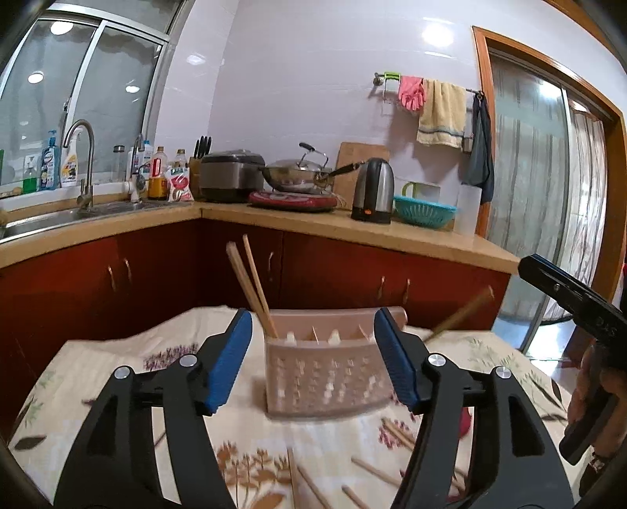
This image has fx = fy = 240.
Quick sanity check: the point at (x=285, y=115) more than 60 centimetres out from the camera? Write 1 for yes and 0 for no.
1
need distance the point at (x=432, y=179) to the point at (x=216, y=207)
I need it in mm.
996 millimetres
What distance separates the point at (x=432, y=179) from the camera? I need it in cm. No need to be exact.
105 centimetres
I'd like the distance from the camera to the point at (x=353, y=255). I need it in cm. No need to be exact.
69 centimetres
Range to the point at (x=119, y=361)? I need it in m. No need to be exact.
0.28 metres
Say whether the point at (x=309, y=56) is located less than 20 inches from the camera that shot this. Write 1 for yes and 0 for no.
0
